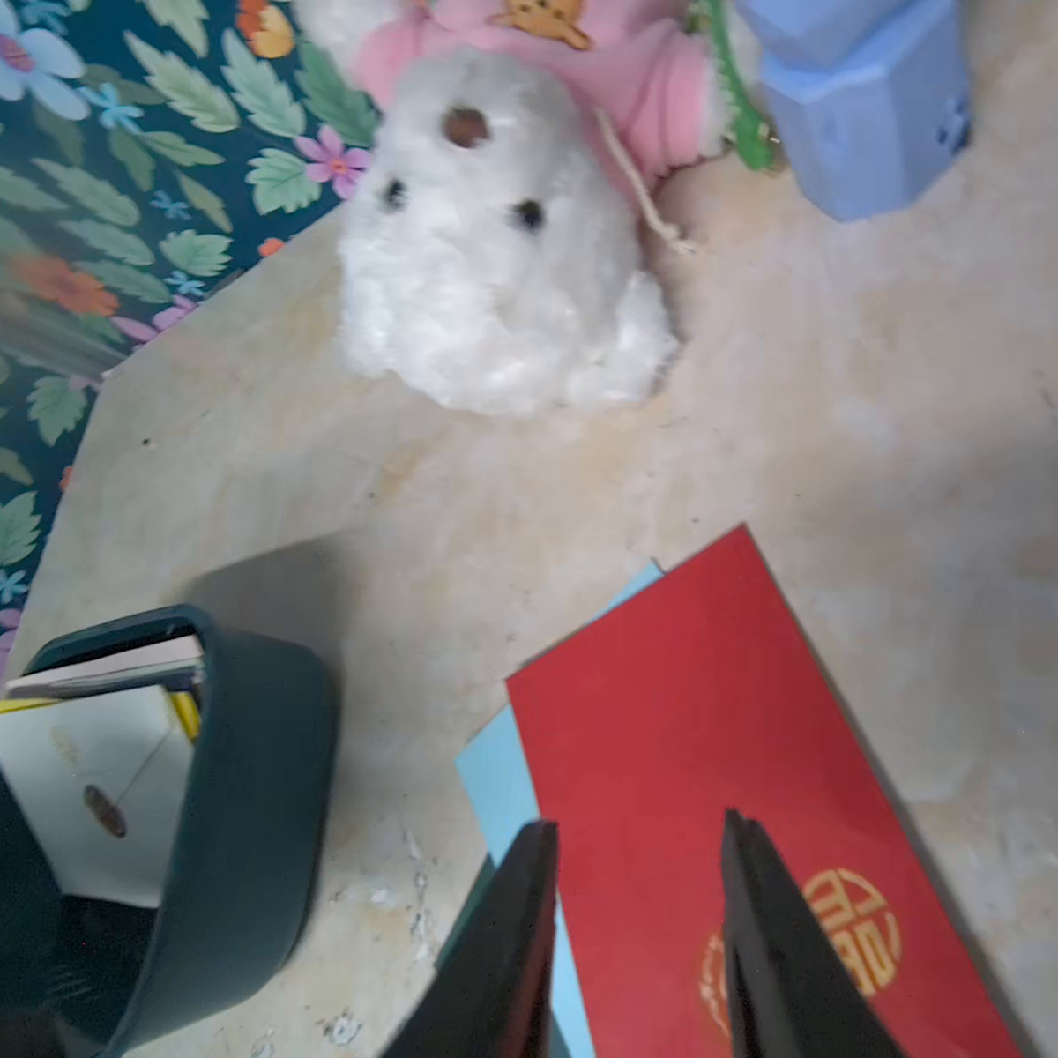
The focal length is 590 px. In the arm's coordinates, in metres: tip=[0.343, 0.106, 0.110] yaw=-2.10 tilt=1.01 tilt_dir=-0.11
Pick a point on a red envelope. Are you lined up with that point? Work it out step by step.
Red envelope: at (679, 714)
Going straight down, the gripper lands at: (801, 833)
Error right in the picture ≈ -0.038 m
Error up in the picture ≈ 0.032 m
Picture right, in the arm's axes = (cos(yaw), sin(yaw)) = (cos(-2.10), sin(-2.10)) = (-0.505, -0.863)
Picture up, in the arm's axes = (-sin(yaw), cos(yaw)) = (0.863, -0.505)
Move = error right · picture right + error up · picture up = -0.038 · (-0.505, -0.863) + 0.032 · (0.863, -0.505) = (0.047, 0.017) m
Target = tip + move = (0.343, 0.106) + (0.047, 0.017) = (0.390, 0.123) m
Distance to move = √(0.047² + 0.017²) = 0.050 m
Lined up (within 0.02 m)? 0.050 ≥ 0.02, so no
